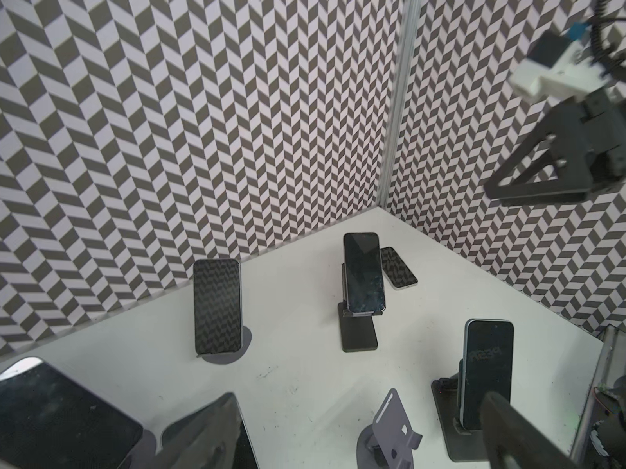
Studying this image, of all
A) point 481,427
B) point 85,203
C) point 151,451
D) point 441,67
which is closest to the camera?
point 481,427

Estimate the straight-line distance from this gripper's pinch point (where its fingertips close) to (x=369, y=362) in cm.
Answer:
42.5

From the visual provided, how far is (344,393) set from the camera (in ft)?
1.406

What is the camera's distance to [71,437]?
308 millimetres

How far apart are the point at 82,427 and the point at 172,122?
0.425 meters

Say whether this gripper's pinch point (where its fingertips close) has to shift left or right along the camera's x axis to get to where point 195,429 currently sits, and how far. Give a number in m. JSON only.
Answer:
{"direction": "left", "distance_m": 0.046}

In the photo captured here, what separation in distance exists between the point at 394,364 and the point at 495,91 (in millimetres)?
604

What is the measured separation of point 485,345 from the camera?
0.330m

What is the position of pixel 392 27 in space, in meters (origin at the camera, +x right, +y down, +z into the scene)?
(0.203, -0.480, 0.659)

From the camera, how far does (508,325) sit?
327 millimetres

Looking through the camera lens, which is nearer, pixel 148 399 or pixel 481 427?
pixel 481 427

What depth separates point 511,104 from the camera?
0.544 m

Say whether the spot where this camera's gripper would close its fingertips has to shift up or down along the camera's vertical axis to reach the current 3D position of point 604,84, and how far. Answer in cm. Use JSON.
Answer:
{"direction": "up", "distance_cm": 17.7}

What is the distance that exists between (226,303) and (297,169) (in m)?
0.371

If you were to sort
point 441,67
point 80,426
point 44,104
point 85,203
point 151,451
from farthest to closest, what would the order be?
point 441,67, point 85,203, point 44,104, point 151,451, point 80,426

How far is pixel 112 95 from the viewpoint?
0.448 metres

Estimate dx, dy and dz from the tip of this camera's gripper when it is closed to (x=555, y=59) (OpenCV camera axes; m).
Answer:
(0.210, -0.208, 0.132)

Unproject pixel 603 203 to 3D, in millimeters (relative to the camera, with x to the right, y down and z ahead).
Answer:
(593, -64, 466)

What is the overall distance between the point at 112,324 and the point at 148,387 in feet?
0.544

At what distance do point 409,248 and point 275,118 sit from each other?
1.564 ft

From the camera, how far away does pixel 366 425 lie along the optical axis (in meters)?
0.390

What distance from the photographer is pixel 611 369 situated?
1.401 feet

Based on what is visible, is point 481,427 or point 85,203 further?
point 85,203

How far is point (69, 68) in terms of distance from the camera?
1.353 feet

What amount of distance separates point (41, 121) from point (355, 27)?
578 millimetres

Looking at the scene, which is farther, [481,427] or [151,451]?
[151,451]

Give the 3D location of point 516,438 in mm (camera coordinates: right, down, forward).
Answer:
(53, 50, 60)
